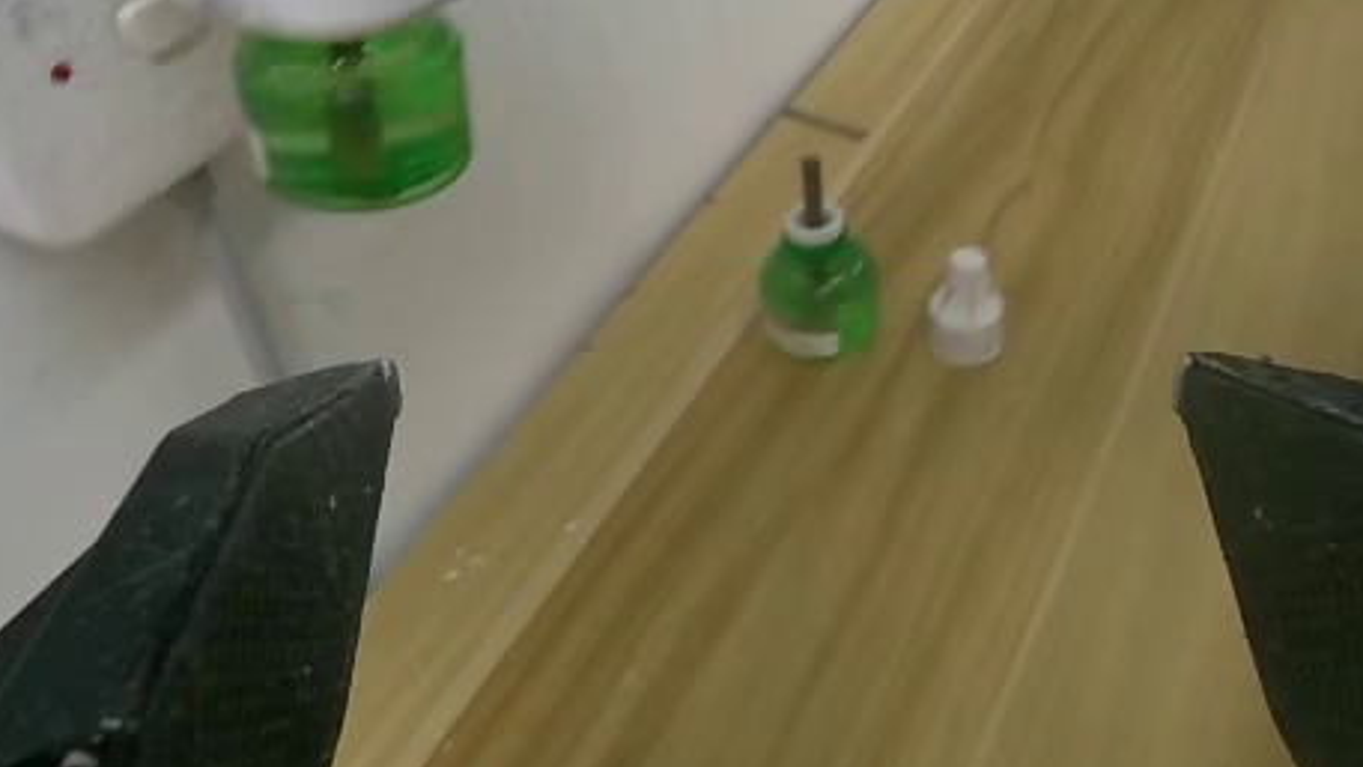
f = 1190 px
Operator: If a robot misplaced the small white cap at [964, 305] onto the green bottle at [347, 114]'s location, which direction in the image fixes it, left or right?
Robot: Right.
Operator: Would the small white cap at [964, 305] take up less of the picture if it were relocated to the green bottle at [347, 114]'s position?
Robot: No.
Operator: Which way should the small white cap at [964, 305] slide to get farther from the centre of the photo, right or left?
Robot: Right.
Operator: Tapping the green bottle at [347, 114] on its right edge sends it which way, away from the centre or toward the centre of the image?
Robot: Away from the centre.
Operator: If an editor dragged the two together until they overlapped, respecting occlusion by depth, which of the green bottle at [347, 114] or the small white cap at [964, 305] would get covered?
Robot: The small white cap.
